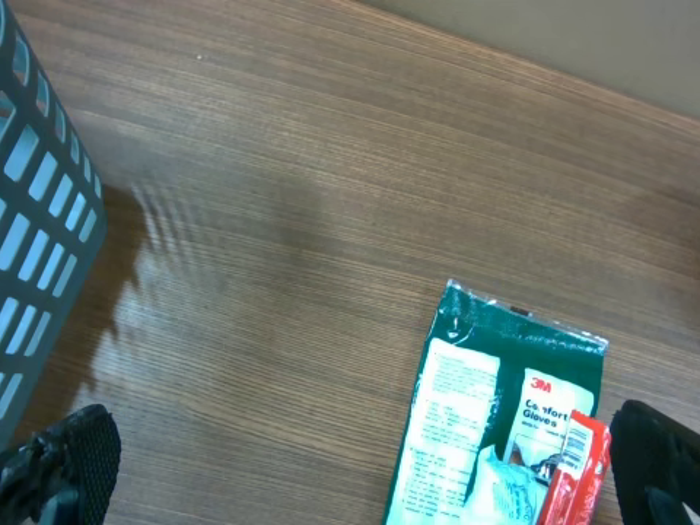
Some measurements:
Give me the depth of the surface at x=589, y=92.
0.438 m
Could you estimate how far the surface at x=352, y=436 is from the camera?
0.326 m
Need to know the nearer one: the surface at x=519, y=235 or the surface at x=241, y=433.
the surface at x=241, y=433
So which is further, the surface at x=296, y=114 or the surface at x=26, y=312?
the surface at x=296, y=114
